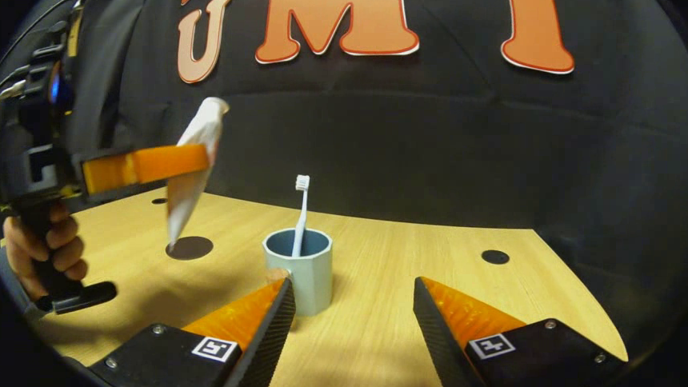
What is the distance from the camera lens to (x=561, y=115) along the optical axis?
1.072 feet

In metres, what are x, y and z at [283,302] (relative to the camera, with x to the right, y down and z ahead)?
(-0.034, 0.070, 0.128)

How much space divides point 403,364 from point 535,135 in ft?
1.515

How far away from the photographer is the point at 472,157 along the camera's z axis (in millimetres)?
426

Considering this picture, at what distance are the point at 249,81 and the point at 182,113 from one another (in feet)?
0.939

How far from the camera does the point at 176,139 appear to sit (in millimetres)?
657

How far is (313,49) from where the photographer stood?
1.380ft

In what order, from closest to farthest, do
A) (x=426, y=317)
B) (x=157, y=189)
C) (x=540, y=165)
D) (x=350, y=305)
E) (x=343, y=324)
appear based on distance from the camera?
(x=426, y=317)
(x=343, y=324)
(x=350, y=305)
(x=540, y=165)
(x=157, y=189)

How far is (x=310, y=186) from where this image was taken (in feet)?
1.835

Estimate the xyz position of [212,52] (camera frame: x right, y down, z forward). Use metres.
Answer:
(-0.342, -0.399, 0.493)

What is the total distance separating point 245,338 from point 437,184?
454 mm

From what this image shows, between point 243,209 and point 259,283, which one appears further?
point 243,209

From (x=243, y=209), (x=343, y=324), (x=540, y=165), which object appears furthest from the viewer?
(x=243, y=209)

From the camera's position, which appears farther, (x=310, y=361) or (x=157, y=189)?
(x=157, y=189)

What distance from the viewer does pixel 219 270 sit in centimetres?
32.1

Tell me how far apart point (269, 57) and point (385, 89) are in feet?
0.865

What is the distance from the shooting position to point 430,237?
453 millimetres

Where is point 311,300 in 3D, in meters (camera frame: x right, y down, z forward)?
(-0.035, 0.131, 0.252)

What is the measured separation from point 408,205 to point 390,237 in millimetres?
97

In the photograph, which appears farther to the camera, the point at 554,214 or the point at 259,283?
the point at 554,214

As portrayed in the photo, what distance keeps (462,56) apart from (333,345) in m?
0.508

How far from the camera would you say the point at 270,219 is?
20.40 inches

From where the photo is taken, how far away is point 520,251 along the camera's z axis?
36.6 cm
